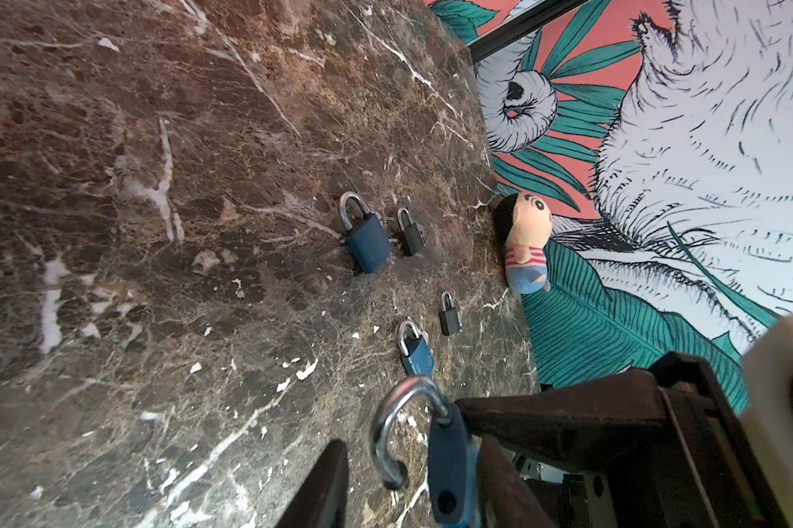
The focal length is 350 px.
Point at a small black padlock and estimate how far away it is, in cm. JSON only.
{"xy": [411, 233], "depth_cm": 39.5}
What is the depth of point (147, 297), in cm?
18.6
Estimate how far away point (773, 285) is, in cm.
56.4
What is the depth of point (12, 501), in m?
0.137
